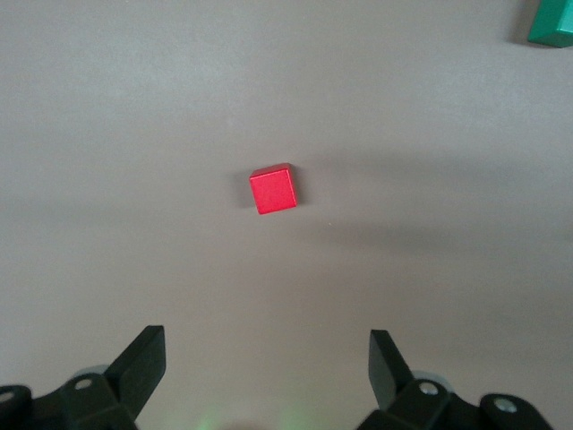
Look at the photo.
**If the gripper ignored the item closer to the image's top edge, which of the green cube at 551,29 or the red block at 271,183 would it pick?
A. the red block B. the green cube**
A.

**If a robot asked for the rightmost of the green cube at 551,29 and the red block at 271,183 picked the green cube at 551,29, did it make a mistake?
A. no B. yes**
A.

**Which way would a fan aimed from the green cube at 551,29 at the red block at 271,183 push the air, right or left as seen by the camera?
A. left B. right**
A.

